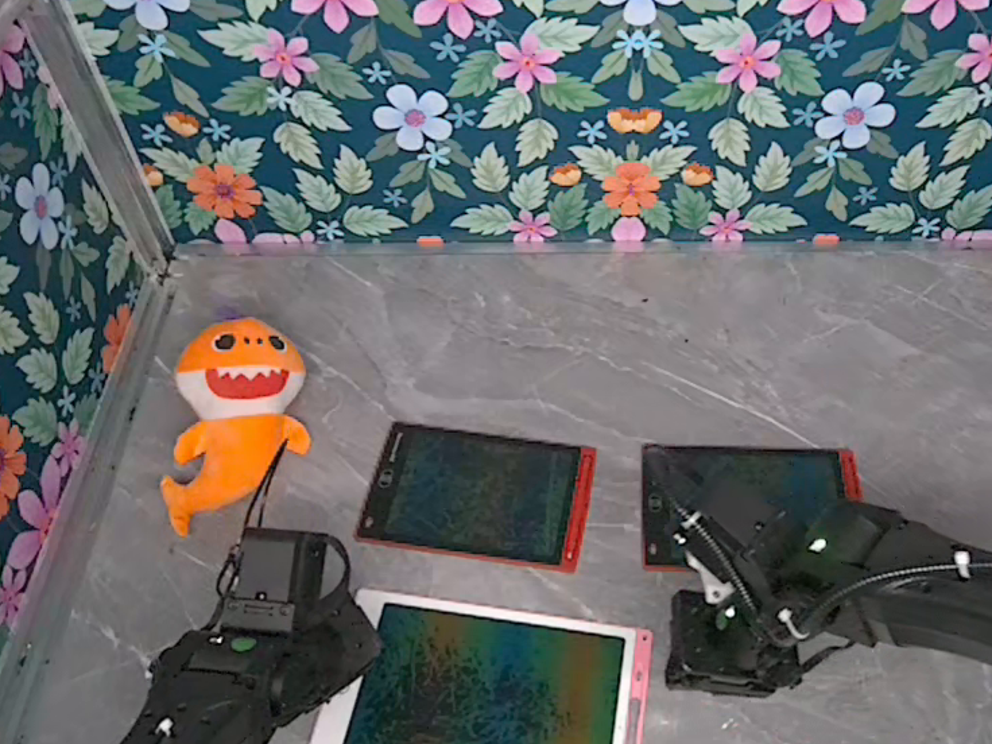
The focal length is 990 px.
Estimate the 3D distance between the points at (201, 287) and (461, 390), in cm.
37.3
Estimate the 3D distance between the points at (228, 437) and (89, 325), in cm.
27.3
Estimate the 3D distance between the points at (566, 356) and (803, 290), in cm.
30.2
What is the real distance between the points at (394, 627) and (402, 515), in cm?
11.6
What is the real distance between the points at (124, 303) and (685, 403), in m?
0.70
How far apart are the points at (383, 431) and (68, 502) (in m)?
0.35
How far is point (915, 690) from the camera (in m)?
0.89
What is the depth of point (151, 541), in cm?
98.1
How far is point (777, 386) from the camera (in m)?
1.10
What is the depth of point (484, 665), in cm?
89.7
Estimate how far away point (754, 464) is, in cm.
103.1
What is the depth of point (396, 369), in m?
1.12
